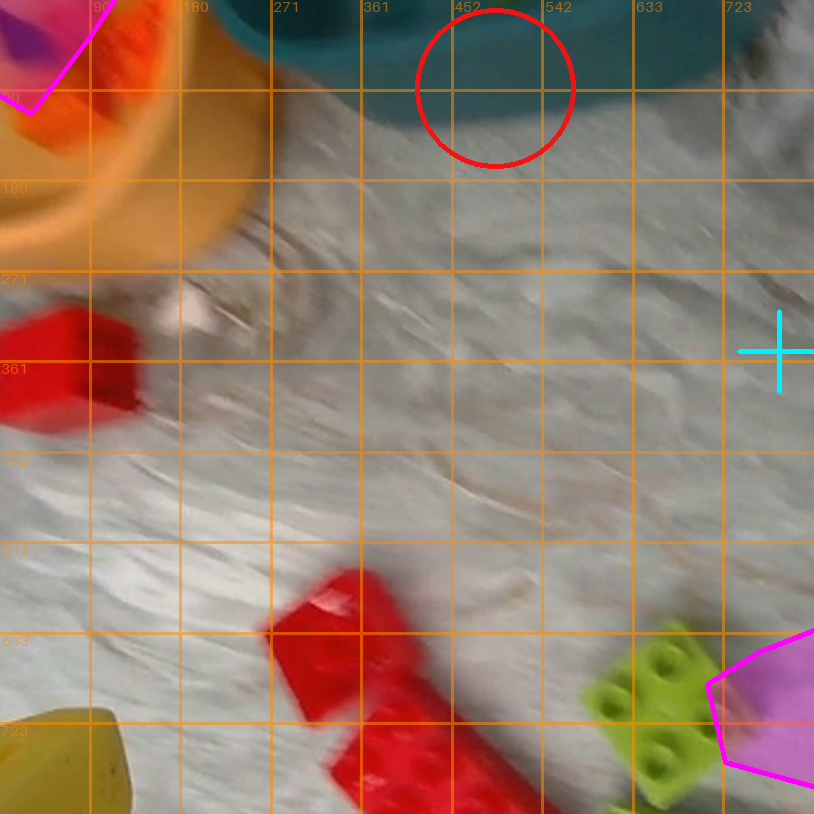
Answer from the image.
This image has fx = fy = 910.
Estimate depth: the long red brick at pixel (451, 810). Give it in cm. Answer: 22.6 centimetres
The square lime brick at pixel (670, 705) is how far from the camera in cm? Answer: 21.2 centimetres
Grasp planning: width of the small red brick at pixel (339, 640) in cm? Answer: 3.6 centimetres
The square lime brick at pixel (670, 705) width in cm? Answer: 3.2 centimetres
